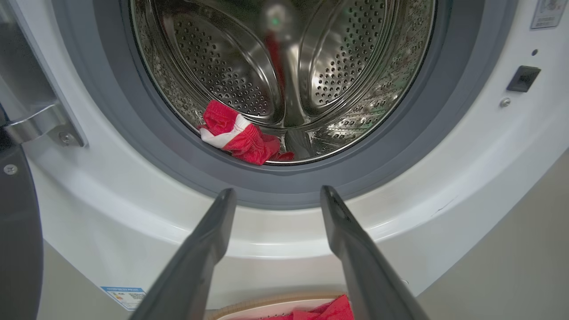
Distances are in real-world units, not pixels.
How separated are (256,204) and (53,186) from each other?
0.195 m

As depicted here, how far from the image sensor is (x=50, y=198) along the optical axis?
0.656 ft

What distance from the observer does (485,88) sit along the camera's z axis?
0.181 metres

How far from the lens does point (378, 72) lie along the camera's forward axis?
479 millimetres

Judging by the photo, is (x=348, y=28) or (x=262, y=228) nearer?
(x=262, y=228)

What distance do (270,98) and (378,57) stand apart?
26.2 centimetres

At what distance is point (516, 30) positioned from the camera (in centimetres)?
15.3

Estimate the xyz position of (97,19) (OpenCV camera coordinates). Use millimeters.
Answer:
(-124, -91, 138)

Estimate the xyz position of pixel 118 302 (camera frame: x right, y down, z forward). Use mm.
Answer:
(-283, 254, 361)

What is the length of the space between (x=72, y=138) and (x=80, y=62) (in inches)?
2.91

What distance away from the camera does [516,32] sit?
6.06 inches

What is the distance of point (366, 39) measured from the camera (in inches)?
18.01

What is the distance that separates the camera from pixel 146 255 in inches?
10.58

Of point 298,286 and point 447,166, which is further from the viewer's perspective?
point 298,286

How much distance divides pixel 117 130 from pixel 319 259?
11.08 inches

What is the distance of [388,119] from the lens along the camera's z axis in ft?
0.870

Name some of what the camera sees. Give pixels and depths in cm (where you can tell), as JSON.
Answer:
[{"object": "steel drum", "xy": [222, 67]}, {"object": "crumpled red jersey", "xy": [242, 140], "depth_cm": 27.3}, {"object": "grey gasket", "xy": [146, 147], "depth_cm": 19.4}, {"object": "washing machine door", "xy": [17, 230]}]

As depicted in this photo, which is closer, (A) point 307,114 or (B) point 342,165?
(B) point 342,165
